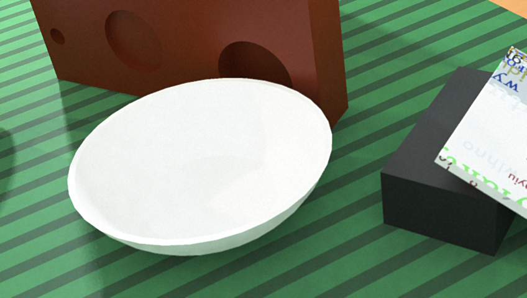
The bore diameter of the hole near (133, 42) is 1.6 inches.
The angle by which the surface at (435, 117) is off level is 0°.
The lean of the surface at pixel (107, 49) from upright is 1°.
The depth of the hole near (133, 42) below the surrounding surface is 0.2 inches.
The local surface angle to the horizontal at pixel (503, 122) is 24°.
